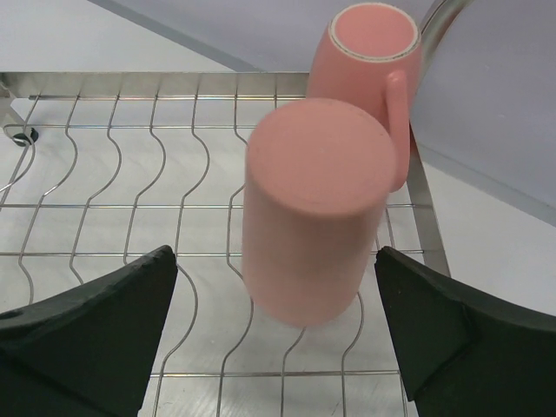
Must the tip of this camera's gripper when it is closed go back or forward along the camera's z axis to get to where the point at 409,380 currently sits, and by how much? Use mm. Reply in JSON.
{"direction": "back", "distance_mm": 38}

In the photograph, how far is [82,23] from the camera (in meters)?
0.444

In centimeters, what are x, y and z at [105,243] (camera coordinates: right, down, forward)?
(-15.6, 2.9, 30.2)

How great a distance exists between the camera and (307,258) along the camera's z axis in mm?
142

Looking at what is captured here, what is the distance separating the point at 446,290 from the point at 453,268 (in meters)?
0.232

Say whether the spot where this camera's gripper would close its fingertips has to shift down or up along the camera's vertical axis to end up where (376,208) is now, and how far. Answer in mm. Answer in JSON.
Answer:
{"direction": "up", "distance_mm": 19}

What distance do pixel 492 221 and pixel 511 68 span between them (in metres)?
0.135

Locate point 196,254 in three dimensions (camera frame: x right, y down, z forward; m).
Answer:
(-0.072, 0.038, 0.294)

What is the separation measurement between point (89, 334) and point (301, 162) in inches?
3.48

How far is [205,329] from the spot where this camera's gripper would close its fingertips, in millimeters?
153

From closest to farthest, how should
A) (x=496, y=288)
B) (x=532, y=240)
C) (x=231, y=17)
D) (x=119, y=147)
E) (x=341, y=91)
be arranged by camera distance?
(x=341, y=91), (x=496, y=288), (x=532, y=240), (x=119, y=147), (x=231, y=17)

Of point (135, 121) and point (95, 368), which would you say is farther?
point (135, 121)

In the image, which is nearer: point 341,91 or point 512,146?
point 341,91

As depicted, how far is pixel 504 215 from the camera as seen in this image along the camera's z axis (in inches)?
12.60

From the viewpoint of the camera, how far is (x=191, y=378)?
253 mm

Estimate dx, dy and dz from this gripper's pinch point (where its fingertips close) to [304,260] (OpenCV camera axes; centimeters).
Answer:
(1.2, 0.3, -0.7)

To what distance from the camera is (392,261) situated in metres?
0.128

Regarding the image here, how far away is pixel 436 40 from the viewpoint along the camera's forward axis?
27.7 cm

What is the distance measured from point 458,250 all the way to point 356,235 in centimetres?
21.4

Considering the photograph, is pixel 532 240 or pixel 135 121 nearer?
pixel 532 240

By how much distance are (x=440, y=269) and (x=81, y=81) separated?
0.342 metres

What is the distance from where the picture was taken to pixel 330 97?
0.209 m

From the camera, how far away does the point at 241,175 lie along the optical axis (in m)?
0.336

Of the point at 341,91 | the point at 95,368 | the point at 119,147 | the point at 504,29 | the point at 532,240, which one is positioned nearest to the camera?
the point at 95,368

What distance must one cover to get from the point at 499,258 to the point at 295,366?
20.4cm

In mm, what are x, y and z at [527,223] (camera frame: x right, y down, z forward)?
(236, 12, 317)

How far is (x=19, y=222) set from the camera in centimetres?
31.0
